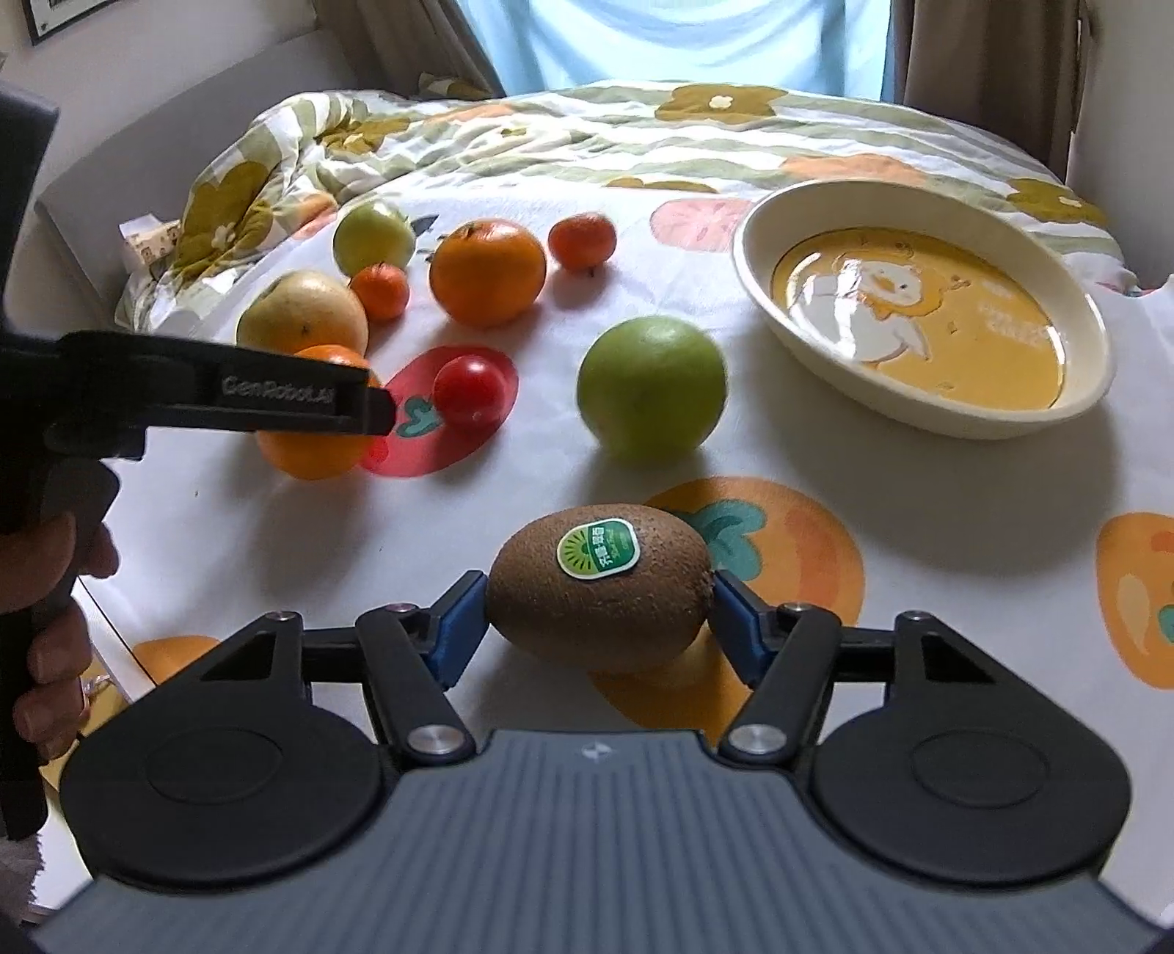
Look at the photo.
Set the gripper width for the green apple seen at (x=651, y=388): how wide is it in centimetres? Reply in plain English.
The green apple seen at (x=651, y=388) has a width of 5.3 cm.
Is the breadth of the brown kiwi seen at (x=599, y=588) smaller than 10 cm?
yep
I'd like the distance from the camera to the cream bowl seen at (x=756, y=243). Answer in centimetres. Reply in plain English.
From where the picture was taken, the cream bowl seen at (x=756, y=243) is about 25.0 cm away.
What's the z-distance of the brown kiwi seen at (x=599, y=588) from the camera in centimetres? Reply in plain English.
The camera sees the brown kiwi seen at (x=599, y=588) at a depth of 11.8 cm.
